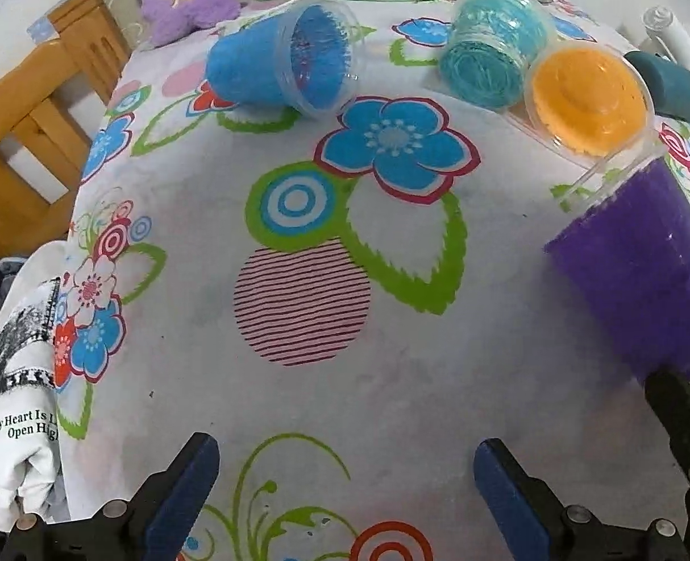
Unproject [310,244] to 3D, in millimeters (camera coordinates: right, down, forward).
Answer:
(-15, -16, 153)

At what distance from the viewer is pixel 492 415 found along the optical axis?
112 millimetres

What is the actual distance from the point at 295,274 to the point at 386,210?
0.051 m

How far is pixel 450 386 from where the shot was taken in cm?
11.9

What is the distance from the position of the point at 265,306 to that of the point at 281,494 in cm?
7.5

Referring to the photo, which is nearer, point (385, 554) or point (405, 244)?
point (385, 554)

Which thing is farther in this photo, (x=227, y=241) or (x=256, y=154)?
(x=256, y=154)

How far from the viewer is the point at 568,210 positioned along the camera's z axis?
5.98 inches

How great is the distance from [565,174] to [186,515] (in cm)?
23.0

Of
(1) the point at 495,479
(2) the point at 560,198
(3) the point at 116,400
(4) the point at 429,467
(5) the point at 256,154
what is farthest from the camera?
(5) the point at 256,154

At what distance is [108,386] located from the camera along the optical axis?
131mm

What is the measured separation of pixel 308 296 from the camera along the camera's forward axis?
0.466 ft

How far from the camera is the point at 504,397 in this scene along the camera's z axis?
115mm

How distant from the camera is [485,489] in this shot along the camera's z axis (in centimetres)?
9.3

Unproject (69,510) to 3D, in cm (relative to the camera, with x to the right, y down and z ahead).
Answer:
(-13.9, 10.5, 10.3)

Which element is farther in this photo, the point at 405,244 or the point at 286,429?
the point at 405,244

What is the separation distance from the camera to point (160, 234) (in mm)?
169

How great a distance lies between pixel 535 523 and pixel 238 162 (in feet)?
0.678

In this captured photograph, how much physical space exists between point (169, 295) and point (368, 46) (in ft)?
0.803

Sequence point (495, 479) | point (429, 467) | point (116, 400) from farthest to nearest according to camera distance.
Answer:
point (116, 400)
point (429, 467)
point (495, 479)

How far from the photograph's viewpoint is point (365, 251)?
149mm

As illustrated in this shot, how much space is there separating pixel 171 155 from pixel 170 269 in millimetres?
96

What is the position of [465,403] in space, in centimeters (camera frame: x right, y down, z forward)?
(4.4, 4.3, 11.6)
